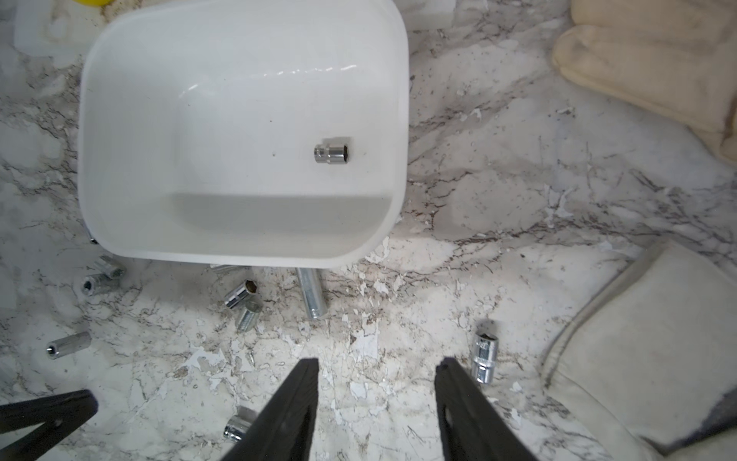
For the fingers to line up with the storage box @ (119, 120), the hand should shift 208 mm to the left.
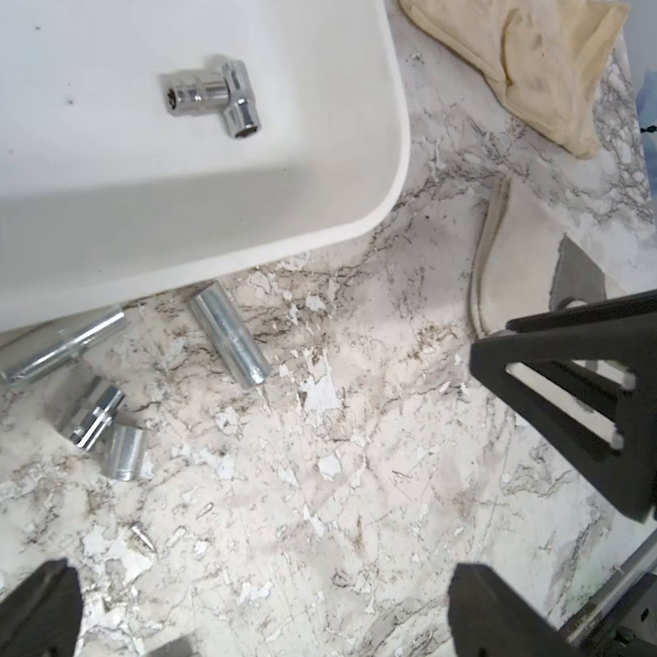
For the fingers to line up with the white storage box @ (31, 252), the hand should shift 89 mm to the left.
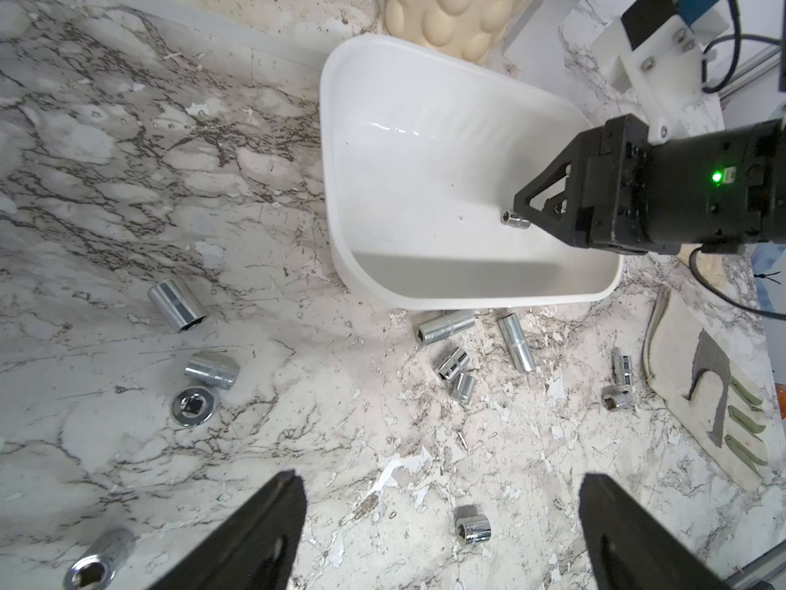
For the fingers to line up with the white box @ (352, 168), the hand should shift 66 mm to the left.
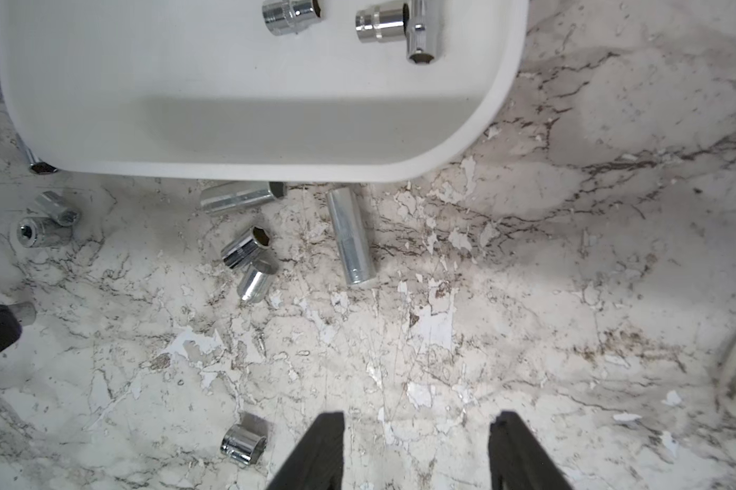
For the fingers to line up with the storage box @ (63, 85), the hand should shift 185 mm to the left.
